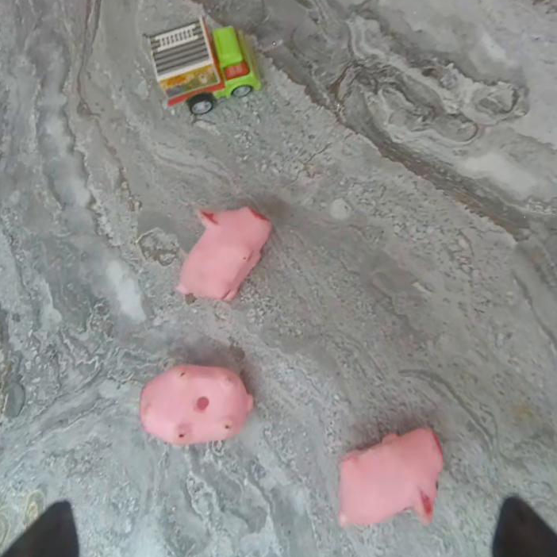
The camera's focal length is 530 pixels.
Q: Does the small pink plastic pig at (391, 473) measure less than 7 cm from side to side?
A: yes
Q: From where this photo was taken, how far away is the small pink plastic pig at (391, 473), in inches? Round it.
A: 8
